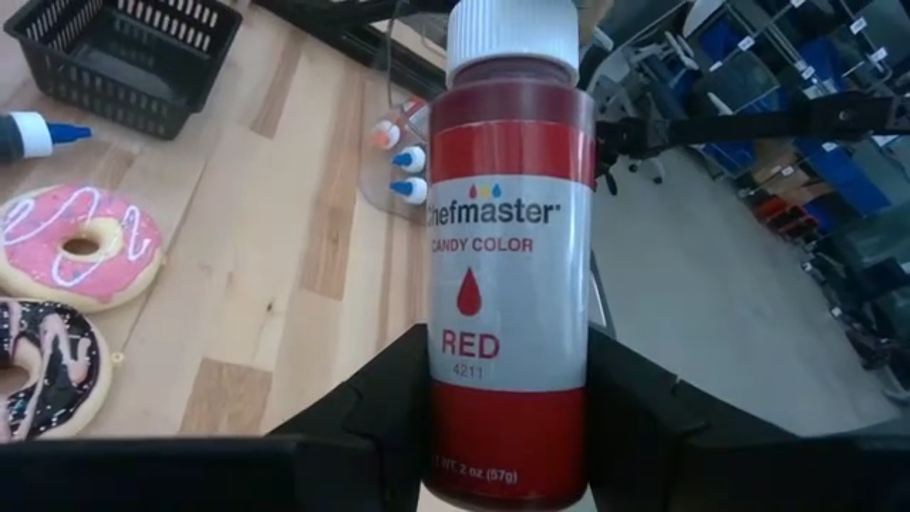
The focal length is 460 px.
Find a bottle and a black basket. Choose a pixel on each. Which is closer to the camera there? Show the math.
Bottle: at (514, 161), depth ≈ 8.1 cm
Black basket: at (124, 56), depth ≈ 39.3 cm
Compare the depths: 8.1 < 39.3
Closer: bottle
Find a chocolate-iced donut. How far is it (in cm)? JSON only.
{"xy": [51, 342], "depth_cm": 23.2}
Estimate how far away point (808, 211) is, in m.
5.044
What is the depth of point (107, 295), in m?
0.265
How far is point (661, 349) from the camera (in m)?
2.464
